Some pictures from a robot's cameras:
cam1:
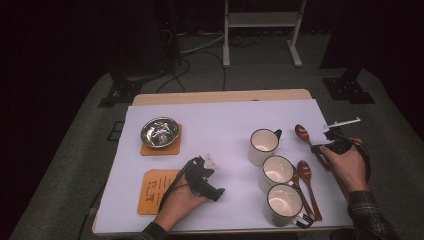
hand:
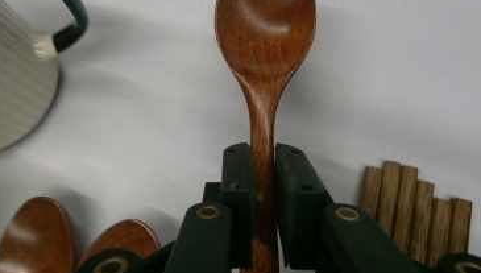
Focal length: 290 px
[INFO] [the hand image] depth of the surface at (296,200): 71 mm
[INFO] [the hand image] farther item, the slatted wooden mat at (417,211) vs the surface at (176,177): the surface at (176,177)
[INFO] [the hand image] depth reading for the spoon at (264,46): 100 mm
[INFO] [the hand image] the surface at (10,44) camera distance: 132 mm
